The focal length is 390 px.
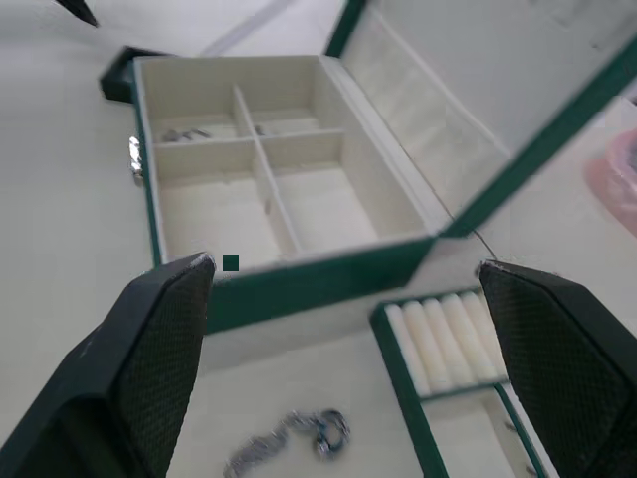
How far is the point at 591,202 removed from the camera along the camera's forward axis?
1.312ft

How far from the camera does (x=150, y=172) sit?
0.779 feet

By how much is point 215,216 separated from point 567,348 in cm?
25.6

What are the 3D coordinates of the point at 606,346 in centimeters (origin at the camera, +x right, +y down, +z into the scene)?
(4.6, 1.7, 6.1)

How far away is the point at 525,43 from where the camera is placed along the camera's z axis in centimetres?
21.3

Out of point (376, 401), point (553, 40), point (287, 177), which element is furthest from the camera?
point (287, 177)

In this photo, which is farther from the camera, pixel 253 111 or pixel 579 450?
pixel 253 111

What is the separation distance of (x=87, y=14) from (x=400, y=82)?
0.336 m

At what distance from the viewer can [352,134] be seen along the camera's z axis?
0.321m

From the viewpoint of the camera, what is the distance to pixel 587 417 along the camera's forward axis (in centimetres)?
6.4

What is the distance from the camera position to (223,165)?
31.3 centimetres

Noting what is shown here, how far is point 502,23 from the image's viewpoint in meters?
0.225

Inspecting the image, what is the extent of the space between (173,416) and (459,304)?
0.764 ft

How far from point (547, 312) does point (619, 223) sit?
1.341 feet

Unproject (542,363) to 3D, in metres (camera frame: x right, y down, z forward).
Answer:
(0.044, 0.025, 0.075)

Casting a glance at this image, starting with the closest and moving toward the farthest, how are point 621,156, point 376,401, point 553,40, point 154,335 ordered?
point 154,335, point 553,40, point 376,401, point 621,156

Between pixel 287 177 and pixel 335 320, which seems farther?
pixel 287 177

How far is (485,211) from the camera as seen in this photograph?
23.0cm

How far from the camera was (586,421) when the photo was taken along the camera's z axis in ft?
0.212

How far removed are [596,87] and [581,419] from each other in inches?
6.78

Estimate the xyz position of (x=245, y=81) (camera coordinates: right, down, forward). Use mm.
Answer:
(-64, -141, 348)

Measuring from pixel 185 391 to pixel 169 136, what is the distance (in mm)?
301

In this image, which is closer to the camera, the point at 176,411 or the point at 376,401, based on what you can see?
the point at 176,411
